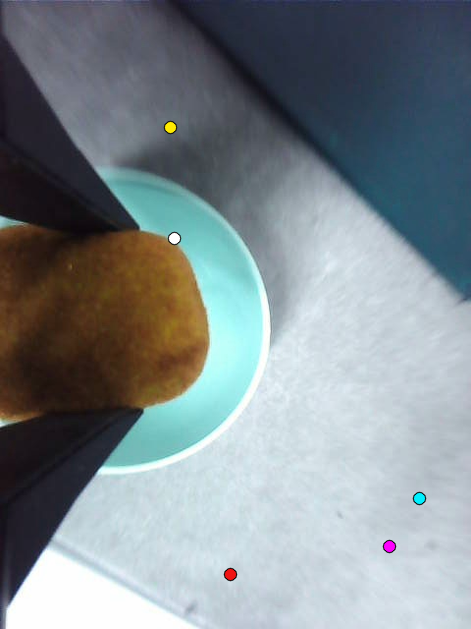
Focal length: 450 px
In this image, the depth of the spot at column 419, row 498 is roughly twenty-nine centimetres.
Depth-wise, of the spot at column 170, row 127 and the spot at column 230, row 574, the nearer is the spot at column 170, row 127.
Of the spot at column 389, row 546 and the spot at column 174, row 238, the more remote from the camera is the spot at column 389, row 546.
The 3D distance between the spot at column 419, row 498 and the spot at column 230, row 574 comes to thirteen centimetres.
